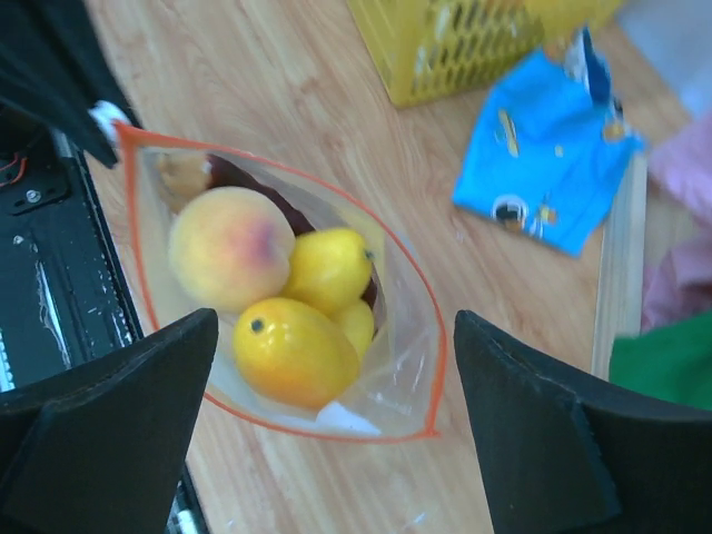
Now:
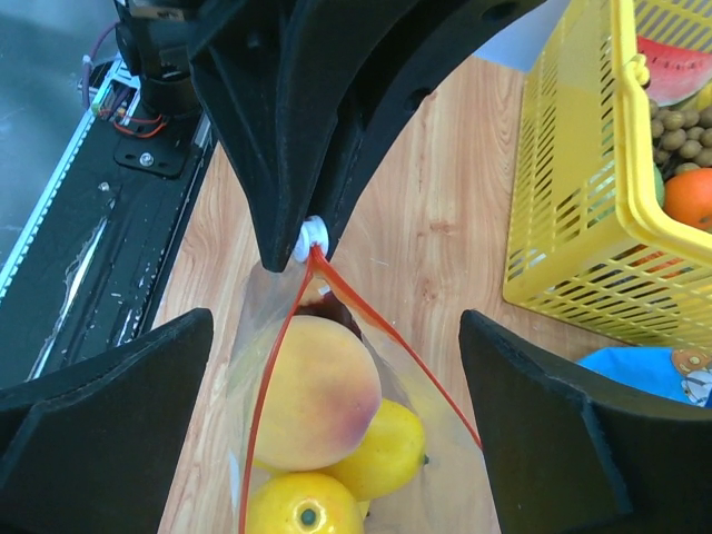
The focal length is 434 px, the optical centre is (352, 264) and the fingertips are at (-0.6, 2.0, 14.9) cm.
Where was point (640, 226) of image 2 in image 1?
out of view
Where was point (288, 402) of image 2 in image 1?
[201, 254]
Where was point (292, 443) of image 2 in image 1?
[221, 284]
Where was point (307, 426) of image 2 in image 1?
[222, 265]
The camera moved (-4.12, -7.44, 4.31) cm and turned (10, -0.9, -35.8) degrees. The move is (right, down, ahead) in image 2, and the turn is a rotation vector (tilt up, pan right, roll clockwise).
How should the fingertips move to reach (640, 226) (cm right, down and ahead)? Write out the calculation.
Same point in image 1: out of view, so can't triangulate
Depth ≈ 28.9 cm
Right of the camera ≈ 19.4 cm
Down from the camera ≈ -2.5 cm
Offset = (right, down, depth) - fingertips = (19.4, -2.5, 28.9) - (-0.6, 2.0, 14.9) = (20.0, -4.5, 14.0) cm
Between the fingers? no
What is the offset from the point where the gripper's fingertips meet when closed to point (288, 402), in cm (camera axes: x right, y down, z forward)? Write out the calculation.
Same point in image 1: (201, 254)
Lens distortion: small
With the camera's turn undone = (201, 254) rotated by (-10, 0.9, 35.8) degrees = (220, 241)
Shift in y = 241 - 402 = -161 px
Pixels from centre = 241 - 264 = -23 px
Depth = (focal length × move down - pixels from centre × move ahead) / shift = (434 × (-7.44) - (-23) × 4.31) / (-161) = (-3228.96 - (-99.13)) / (-161) = -3129.83 / (-161) = 19.4 cm
Right of the camera = (x - centre x) × depth / focal length = (288 - 352) × 19.4 / 434 = -2.9 cm
Down from the camera = (y - centre y) × depth / focal length = (402 - 264) × 19.4 / 434 = 6.2 cm
Offset = (right, down, depth) - fingertips = (-2.9, 6.2, 19.4) - (-0.6, 2.0, 14.9) = (-2.3, 4.2, 4.5) cm
Between the fingers? no
